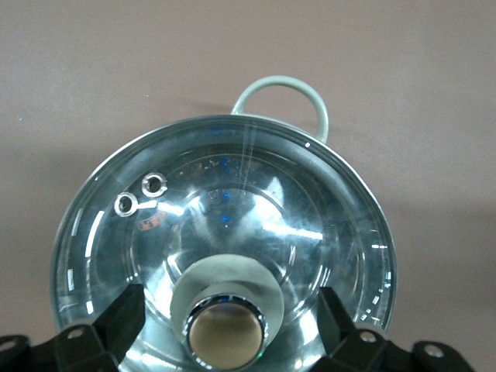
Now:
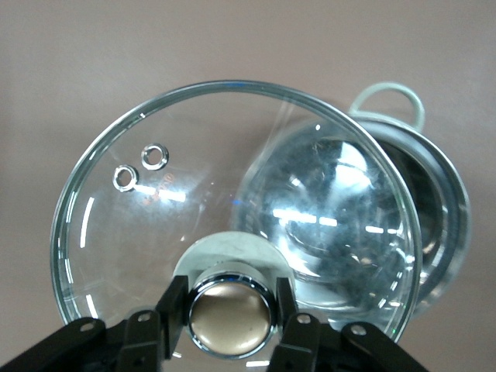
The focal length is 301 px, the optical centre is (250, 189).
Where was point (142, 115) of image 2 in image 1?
moved
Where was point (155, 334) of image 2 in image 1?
on the gripper
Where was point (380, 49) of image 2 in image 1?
[291, 49]
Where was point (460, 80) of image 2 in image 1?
[383, 92]
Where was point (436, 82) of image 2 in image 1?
[356, 93]
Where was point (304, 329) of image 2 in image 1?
on the gripper
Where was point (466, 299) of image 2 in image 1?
hidden
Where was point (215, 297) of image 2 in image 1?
moved
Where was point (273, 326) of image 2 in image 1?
moved
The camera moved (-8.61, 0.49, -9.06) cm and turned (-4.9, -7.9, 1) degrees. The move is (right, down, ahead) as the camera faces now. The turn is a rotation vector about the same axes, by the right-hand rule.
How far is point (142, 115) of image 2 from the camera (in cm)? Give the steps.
Same point in image 1: it moved, so can't triangulate
Estimated depth: about 18.6 cm
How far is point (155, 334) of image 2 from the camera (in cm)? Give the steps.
Same point in image 1: it moves with the camera, so can't triangulate
Estimated depth: about 10.1 cm
